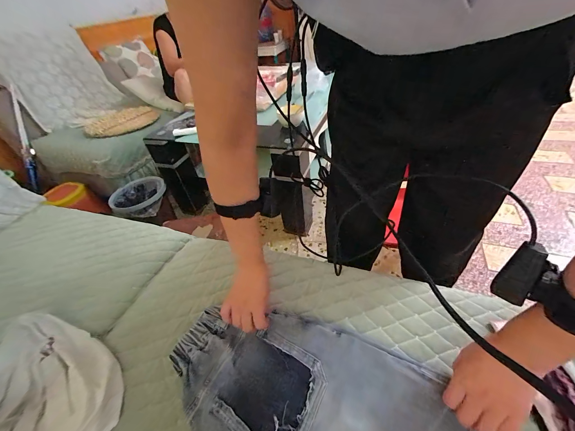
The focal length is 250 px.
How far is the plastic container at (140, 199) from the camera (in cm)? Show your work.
Edge pixels: (109, 197), (163, 197)
Actual size ≈ 26.4 cm
Apparent size = 163 - 109 = 54 px
Distance = focal length × actual size / apparent size = 250 × 26.4 / 54 = 122.2 cm
